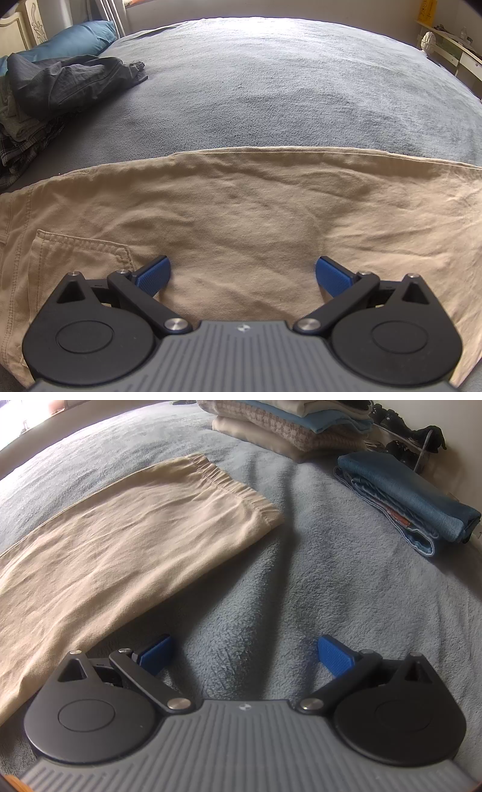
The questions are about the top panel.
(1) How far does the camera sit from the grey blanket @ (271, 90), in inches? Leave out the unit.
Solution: 10.3
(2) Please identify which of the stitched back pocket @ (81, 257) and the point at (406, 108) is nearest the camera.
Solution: stitched back pocket @ (81, 257)
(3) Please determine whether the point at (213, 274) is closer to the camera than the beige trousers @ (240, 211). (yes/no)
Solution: Yes
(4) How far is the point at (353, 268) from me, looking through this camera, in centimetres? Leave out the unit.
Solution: 14.2
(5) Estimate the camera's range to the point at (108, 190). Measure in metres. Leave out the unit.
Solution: 0.170
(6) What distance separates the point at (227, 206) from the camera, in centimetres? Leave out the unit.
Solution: 16.2
